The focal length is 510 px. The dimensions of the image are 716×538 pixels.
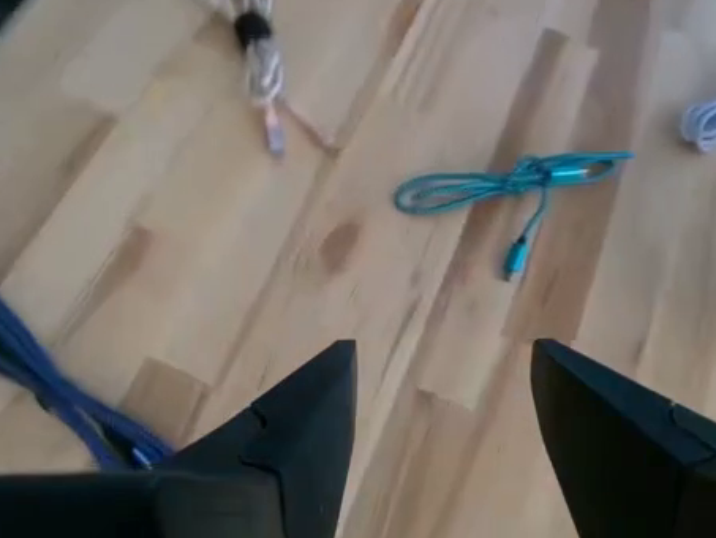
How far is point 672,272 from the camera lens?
315 millimetres

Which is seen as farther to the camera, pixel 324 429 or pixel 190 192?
pixel 190 192

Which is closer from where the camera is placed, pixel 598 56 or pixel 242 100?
pixel 242 100

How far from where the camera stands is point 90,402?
0.878ft

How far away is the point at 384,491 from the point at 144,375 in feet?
0.464

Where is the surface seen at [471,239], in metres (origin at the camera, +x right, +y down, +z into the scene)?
(0.071, -0.018, 0.314)

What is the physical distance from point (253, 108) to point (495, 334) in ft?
0.679

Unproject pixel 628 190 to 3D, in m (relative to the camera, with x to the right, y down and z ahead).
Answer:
(0.184, -0.053, 0.332)

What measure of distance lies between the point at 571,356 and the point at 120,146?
305 mm

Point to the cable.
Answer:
(511,187)

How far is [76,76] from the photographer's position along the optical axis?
0.332 metres

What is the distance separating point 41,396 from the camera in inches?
10.36

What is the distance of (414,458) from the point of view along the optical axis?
0.904 ft

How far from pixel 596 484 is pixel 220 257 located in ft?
0.849

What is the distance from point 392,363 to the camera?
29.0 centimetres

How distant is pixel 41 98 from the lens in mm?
326

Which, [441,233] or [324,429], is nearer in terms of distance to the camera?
[324,429]

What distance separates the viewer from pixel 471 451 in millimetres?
278
